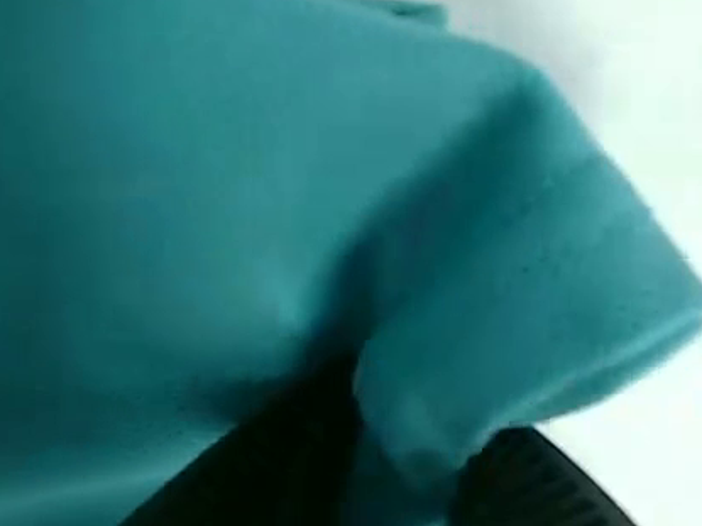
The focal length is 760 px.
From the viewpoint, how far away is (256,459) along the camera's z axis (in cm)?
10.5

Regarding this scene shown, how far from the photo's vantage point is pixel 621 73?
0.285 feet

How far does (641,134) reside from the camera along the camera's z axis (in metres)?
0.09

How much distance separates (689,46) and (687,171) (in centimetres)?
1.5

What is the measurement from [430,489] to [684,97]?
6.2 cm

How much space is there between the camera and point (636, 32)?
3.32 inches

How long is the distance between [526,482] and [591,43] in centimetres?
5.6

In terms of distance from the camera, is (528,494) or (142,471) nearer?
(528,494)

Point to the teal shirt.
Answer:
(178, 185)

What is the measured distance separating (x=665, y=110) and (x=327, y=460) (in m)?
0.07

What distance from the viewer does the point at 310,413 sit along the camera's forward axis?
0.11m

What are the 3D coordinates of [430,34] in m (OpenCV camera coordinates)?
(0.009, -0.026, 0.088)

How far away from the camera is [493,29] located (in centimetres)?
8.7

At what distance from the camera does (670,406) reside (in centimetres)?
11.0

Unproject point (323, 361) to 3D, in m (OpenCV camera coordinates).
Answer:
(-0.004, 0.015, 0.115)

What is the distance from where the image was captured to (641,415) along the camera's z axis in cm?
11.2

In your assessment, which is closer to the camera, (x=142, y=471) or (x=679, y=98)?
(x=679, y=98)
